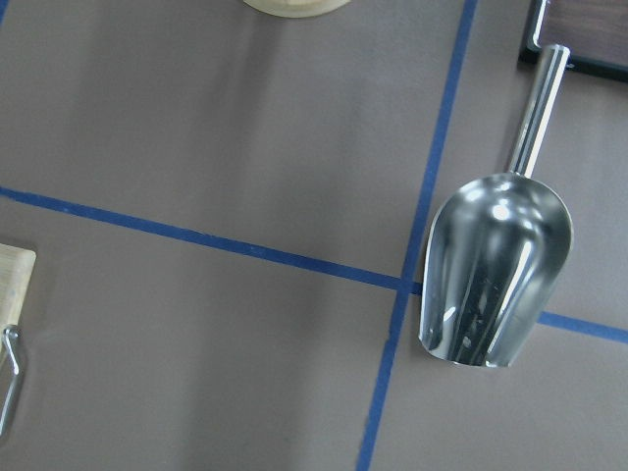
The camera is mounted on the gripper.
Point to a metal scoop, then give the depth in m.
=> [497, 271], 0.330 metres
